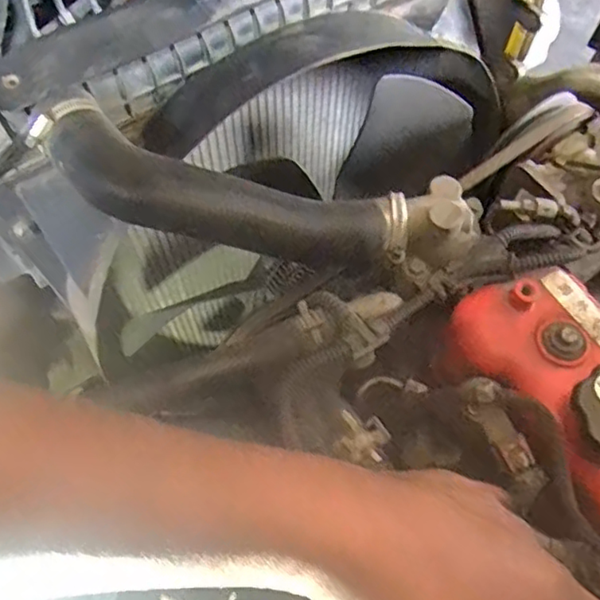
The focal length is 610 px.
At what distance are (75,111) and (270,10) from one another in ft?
0.598

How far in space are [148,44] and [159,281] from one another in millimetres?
302

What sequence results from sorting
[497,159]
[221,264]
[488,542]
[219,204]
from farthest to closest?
[221,264], [497,159], [219,204], [488,542]

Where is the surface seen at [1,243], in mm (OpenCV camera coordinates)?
(-264, -50, 540)

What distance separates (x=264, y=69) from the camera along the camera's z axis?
0.477m

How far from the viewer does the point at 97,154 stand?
0.428 m

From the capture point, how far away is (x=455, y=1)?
571mm

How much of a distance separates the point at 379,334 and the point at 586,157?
293mm

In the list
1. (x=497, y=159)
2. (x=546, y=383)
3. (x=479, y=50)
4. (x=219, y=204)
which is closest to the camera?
(x=546, y=383)

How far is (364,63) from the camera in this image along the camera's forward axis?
0.520 meters

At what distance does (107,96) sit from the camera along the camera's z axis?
454 millimetres

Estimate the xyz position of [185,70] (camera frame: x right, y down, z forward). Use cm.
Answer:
(-9.0, -18.1, 48.0)

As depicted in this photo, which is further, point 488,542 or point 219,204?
point 219,204

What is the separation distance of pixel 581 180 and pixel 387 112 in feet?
0.586

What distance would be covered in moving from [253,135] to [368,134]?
14.3 cm

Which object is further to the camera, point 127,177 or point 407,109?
point 407,109

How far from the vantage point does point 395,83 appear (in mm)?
529

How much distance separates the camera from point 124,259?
2.053 feet

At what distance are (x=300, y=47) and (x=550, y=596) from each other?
41.2cm

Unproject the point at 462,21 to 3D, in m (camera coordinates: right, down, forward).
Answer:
(0.156, -0.267, 0.584)

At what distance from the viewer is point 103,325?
2.245ft

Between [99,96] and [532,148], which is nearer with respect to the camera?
[99,96]

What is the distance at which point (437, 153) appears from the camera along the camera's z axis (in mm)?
627
